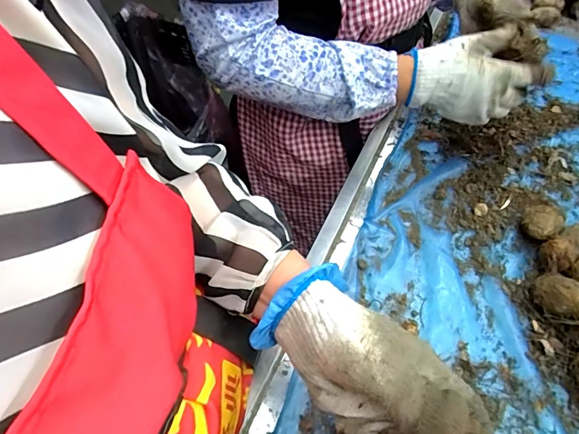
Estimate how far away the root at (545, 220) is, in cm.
51.9
